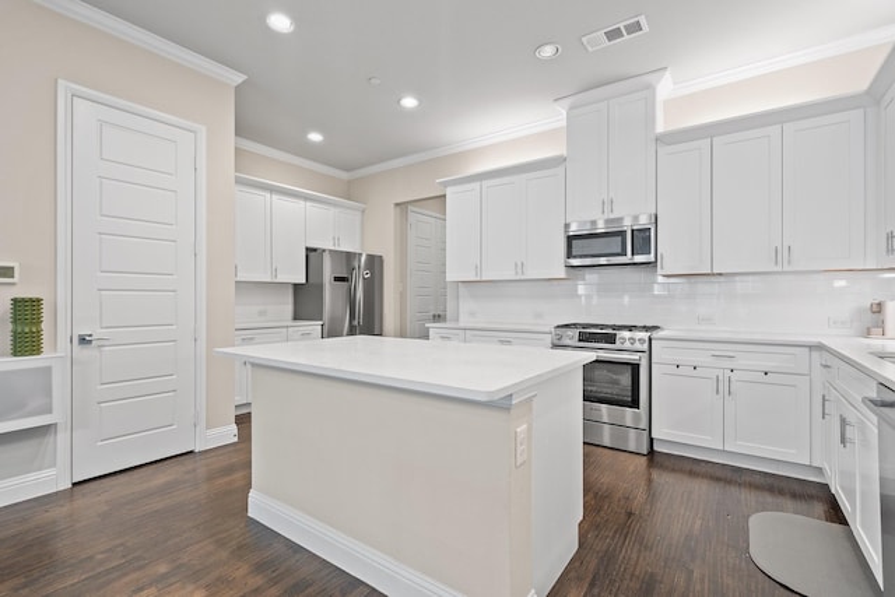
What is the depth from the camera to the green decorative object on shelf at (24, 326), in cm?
251.2
